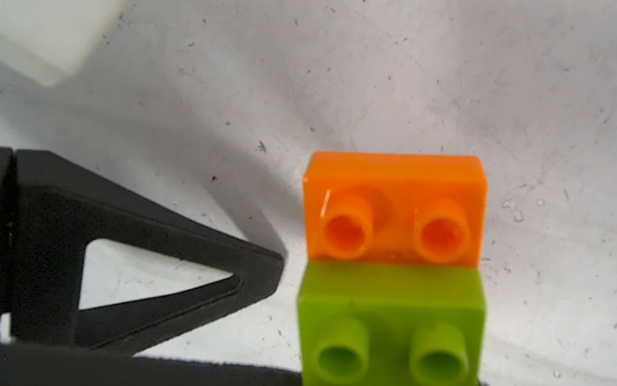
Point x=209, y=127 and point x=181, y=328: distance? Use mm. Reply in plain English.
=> Just about 60 millimetres.
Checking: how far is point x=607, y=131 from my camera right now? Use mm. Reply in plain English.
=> About 123 millimetres from the camera.
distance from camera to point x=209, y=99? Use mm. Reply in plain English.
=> Its depth is about 150 millimetres.
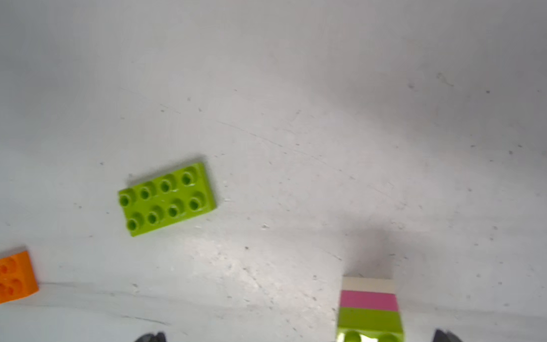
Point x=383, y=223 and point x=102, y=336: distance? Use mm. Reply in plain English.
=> Just about 221 millimetres.
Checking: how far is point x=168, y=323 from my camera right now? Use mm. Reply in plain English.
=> About 249 millimetres from the camera.
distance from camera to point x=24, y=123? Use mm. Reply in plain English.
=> Its depth is about 266 millimetres.
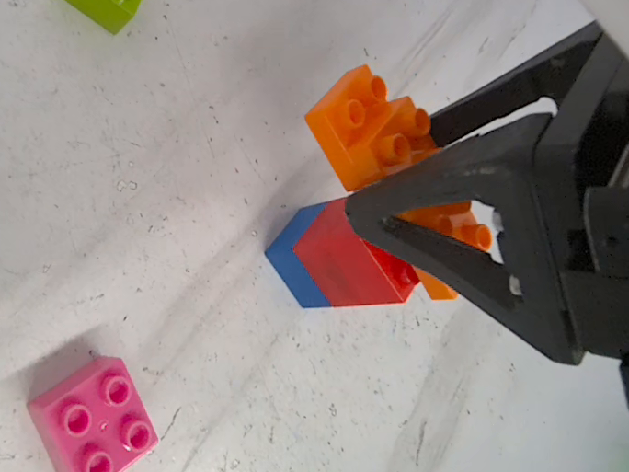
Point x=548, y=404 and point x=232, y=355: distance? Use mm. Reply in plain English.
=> Just about 222 millimetres.
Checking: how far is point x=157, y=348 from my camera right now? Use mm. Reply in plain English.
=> About 236 millimetres from the camera.
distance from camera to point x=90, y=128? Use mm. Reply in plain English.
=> Its depth is about 225 millimetres.
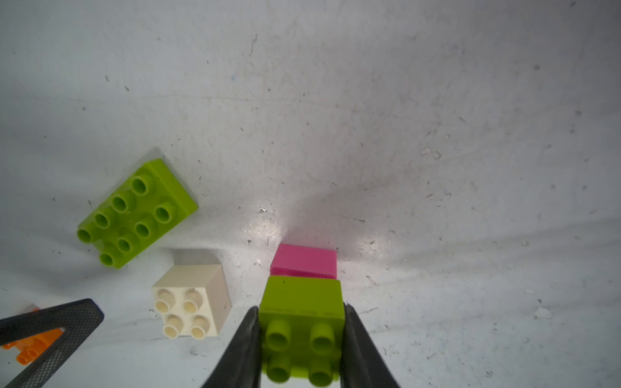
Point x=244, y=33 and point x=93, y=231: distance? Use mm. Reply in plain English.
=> Just about 122 millimetres.
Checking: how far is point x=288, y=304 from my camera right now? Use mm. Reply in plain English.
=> About 79 millimetres from the camera.
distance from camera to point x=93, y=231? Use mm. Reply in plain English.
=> Its depth is about 116 millimetres.
